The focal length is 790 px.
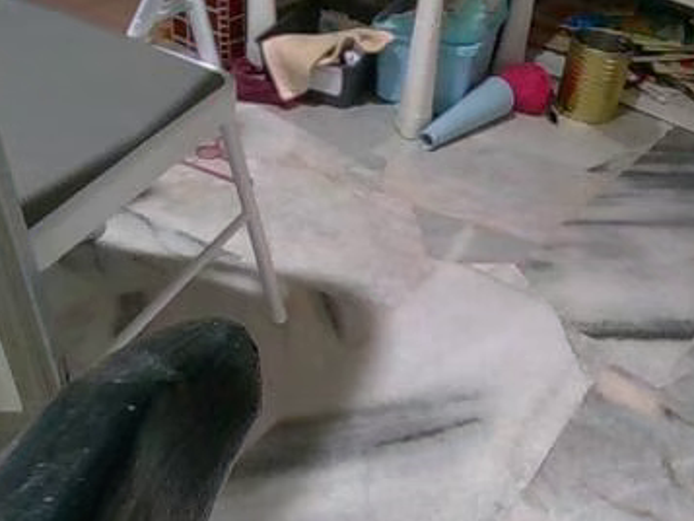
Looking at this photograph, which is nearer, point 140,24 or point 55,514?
point 55,514

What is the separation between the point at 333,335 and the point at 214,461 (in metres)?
1.107

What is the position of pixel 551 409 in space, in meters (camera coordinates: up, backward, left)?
(-0.212, -1.099, -0.290)

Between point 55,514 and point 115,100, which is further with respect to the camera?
point 115,100

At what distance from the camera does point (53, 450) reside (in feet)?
0.218

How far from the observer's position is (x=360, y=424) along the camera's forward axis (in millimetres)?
1063

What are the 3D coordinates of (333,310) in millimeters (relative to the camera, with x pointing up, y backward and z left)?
(-78, -1242, 20)

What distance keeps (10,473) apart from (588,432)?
42.99 inches

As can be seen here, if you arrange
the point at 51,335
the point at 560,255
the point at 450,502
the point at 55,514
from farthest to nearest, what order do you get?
the point at 560,255 > the point at 450,502 > the point at 51,335 > the point at 55,514

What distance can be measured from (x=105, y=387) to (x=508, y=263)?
1.317 m

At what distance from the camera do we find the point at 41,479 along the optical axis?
2.50 inches

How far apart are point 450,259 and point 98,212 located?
71.1 cm

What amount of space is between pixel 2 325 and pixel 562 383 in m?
0.782

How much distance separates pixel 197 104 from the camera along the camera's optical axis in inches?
35.40

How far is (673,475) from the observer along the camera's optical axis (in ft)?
3.339

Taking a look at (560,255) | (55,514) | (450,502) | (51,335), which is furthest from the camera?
(560,255)

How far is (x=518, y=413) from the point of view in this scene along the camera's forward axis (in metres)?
1.093

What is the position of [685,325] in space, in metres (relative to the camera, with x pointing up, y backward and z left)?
(-0.107, -1.258, -0.559)

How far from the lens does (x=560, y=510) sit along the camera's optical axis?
96.8cm

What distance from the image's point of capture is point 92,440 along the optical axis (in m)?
0.068

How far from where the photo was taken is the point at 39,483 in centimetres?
6.3

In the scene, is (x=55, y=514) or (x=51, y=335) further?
(x=51, y=335)

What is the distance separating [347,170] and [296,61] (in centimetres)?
28.0
